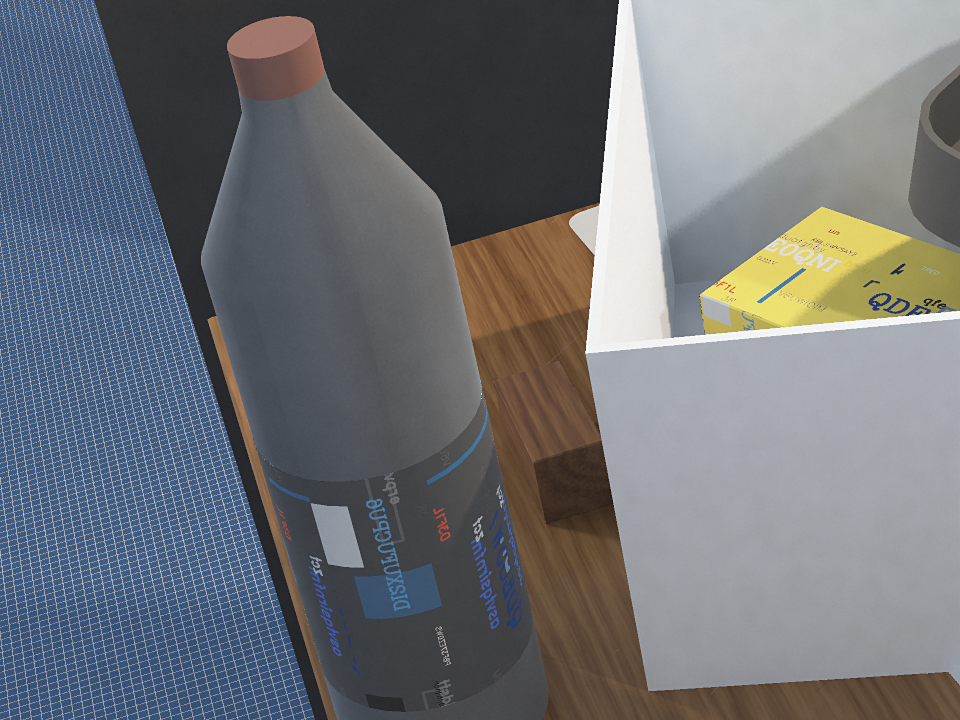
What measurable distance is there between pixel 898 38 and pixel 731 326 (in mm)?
165

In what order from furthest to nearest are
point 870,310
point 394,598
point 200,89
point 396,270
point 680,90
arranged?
point 200,89, point 680,90, point 870,310, point 394,598, point 396,270

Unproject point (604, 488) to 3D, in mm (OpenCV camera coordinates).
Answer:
(56, 58, 992)

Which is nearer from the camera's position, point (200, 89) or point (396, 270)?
point (396, 270)

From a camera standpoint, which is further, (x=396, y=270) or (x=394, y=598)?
(x=394, y=598)

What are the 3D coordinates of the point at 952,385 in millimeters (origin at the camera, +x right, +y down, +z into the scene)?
(171, 9, 792)

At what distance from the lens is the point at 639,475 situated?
830 mm

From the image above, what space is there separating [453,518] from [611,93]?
239mm

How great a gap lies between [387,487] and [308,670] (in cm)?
93.3

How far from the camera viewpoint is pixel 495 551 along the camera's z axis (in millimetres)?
834

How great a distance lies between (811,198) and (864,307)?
13.5 cm

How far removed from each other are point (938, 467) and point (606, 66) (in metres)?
0.721

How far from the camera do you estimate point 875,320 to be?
2.570 ft

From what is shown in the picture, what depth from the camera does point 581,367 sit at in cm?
109.0

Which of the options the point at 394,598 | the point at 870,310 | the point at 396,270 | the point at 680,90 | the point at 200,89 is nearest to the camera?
the point at 396,270

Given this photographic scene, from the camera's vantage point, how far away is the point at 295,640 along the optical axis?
1678mm

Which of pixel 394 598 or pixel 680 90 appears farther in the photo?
pixel 680 90

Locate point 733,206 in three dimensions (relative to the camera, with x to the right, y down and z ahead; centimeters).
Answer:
(12.7, -7.7, 110.0)

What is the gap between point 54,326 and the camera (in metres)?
2.682

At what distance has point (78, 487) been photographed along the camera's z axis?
7.859 ft

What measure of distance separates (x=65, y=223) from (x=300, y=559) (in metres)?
2.133

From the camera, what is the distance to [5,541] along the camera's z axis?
7.672 feet

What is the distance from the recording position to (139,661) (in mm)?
2138
